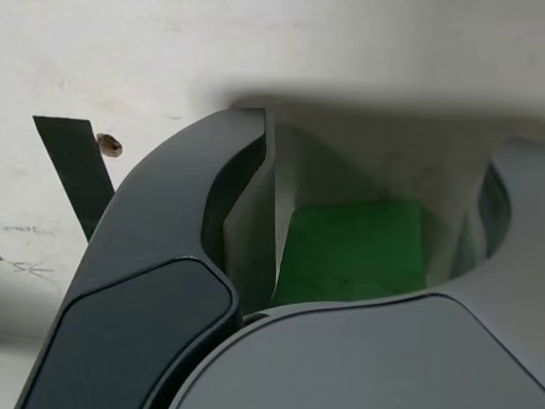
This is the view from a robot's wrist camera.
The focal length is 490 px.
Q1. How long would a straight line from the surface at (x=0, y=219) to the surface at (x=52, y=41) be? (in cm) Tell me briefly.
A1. Approximately 9.3 cm.

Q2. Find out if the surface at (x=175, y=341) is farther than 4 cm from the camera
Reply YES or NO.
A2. YES

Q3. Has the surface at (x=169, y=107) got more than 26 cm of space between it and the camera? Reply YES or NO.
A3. NO

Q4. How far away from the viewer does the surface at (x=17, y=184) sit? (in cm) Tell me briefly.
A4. Roughly 17.2 cm from the viewpoint.

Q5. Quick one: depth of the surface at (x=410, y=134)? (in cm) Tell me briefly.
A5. I'd say 13.2 cm.

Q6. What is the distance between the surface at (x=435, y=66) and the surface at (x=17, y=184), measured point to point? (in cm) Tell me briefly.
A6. I get 14.6 cm.

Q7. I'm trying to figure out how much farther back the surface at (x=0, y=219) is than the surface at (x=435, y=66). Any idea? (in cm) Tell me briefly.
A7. My estimate is 7.2 cm.

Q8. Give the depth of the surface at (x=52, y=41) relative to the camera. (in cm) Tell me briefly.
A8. Around 12.7 cm.

